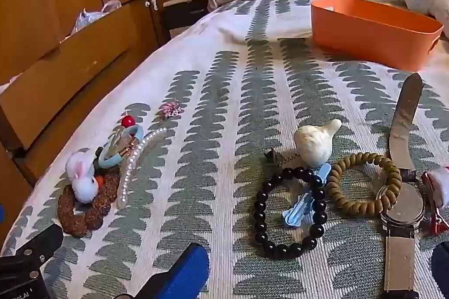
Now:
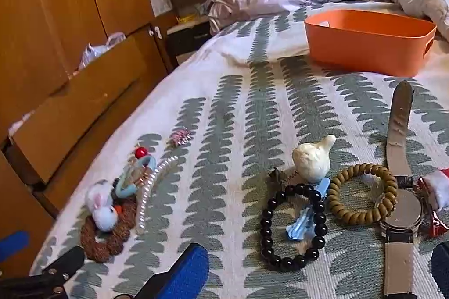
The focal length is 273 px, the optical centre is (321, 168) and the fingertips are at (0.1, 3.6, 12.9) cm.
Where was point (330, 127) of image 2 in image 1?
[332, 112]
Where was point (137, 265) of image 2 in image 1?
[116, 243]
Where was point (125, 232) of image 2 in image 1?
[105, 205]
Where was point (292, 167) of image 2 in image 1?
[292, 149]
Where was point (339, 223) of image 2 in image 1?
[338, 212]
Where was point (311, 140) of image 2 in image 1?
[312, 123]
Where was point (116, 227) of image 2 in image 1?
[96, 199]
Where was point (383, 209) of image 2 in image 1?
[386, 201]
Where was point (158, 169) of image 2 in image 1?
[145, 140]
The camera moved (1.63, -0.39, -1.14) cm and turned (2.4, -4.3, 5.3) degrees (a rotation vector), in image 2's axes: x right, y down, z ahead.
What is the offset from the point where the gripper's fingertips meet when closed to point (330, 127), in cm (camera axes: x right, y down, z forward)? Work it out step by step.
Match in image 1: (332, 112)
Lens distortion: small
With the camera's turn undone = (332, 112) rotated by (-2.4, 4.3, -5.3) degrees = (348, 122)
Shift in x = 348 − 330 = 18 px
Pixels from centre = 348 − 321 = 27 px
Depth = (focal length × move right − pixels from centre × move ahead) / shift = (273 × 1.63 − 27 × (-1.14)) / 18 = (444.99 − (-30.78)) / 18 = 475.77 / 18 = 26.4 cm
Right of the camera = (x − centre x) × depth / focal length = (330 − 321) × 26.4 / 273 = 0.9 cm
Down from the camera = (y − centre y) × depth / focal length = (127 − 168) × 26.4 / 273 = -4.0 cm
Offset = (right, down, depth) − fingertips = (0.9, -4.0, 26.4) − (0.1, 3.6, 12.9) = (0.8, -7.6, 13.5) cm
If I closed now, would that point be between the fingertips? no
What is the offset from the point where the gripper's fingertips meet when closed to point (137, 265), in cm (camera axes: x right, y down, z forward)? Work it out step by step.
Match in image 1: (116, 243)
Lens distortion: too large to triangulate
Depth by eye ≈ 19.4 cm
Right of the camera ≈ -16.7 cm
Down from the camera ≈ 8.8 cm
Offset = (right, down, depth) − fingertips = (-16.7, 8.8, 19.4) − (0.1, 3.6, 12.9) = (-16.8, 5.2, 6.5) cm
If I closed now, would that point be between the fingertips? no
